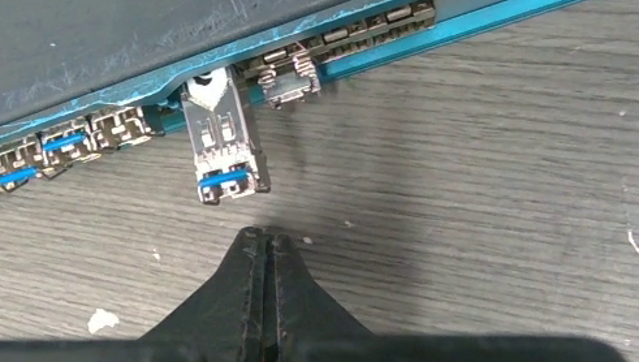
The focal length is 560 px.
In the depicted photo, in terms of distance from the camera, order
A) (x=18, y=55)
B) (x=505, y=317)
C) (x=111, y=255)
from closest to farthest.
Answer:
(x=18, y=55)
(x=505, y=317)
(x=111, y=255)

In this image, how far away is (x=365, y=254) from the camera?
147mm

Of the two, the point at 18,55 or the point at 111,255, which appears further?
the point at 111,255

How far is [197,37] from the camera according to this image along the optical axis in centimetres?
11.1

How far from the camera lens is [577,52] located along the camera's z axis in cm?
13.7

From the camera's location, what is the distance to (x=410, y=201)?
145mm

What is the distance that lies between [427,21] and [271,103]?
41 millimetres

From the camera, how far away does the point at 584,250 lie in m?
0.137

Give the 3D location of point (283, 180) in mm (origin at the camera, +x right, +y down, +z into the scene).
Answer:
(-10, 0, 152)

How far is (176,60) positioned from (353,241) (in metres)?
0.066

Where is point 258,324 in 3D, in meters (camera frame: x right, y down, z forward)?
(-0.010, 0.022, 0.086)

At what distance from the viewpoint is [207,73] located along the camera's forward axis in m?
0.121

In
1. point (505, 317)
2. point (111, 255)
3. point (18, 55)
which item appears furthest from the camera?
point (111, 255)

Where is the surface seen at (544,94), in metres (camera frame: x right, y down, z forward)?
(0.054, -0.021, 0.139)

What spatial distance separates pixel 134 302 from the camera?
0.527 ft

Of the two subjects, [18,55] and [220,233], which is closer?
[18,55]

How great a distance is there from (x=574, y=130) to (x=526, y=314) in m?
0.045

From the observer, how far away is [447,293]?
0.143 metres

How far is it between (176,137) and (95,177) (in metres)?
0.029

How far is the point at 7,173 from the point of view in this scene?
129 mm

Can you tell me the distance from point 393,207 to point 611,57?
61mm

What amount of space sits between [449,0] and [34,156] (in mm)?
102

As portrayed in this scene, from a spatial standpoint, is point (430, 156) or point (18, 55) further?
point (430, 156)
